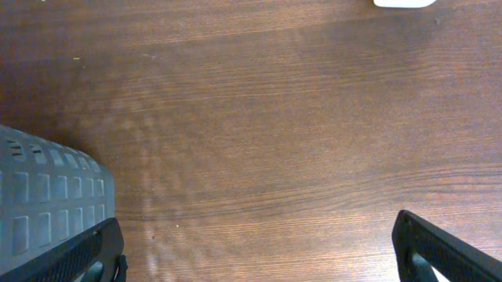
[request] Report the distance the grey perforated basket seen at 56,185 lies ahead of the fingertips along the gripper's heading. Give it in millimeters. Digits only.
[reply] 126
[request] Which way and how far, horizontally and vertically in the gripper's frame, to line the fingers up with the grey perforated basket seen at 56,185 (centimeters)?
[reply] left 18.5, down 7.1
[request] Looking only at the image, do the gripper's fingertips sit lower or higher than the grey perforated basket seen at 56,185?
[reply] lower
